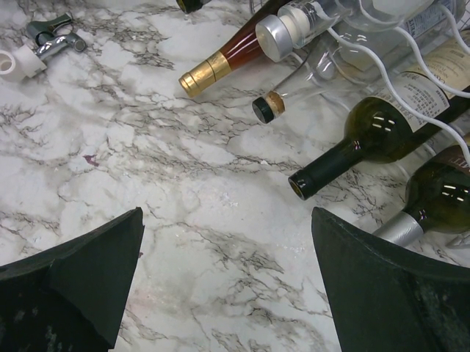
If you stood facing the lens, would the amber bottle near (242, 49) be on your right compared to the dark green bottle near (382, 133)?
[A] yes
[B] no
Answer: A
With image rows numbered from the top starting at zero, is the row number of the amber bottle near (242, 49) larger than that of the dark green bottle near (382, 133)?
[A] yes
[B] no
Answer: B
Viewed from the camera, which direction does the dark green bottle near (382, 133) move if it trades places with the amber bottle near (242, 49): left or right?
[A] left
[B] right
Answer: A
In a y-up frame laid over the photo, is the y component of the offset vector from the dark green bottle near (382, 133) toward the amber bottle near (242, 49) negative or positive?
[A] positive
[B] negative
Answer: A
